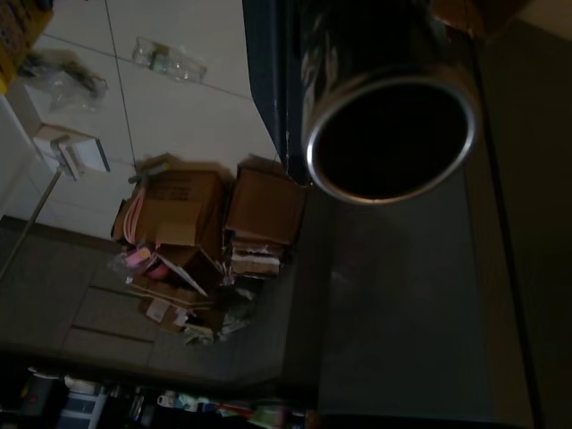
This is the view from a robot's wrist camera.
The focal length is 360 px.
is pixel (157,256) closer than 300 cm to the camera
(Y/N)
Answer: Y
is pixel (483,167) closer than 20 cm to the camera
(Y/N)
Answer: N
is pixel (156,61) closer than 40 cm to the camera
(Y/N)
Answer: N
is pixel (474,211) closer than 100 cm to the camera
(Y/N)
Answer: Y
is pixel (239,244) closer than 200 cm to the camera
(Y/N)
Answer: Y
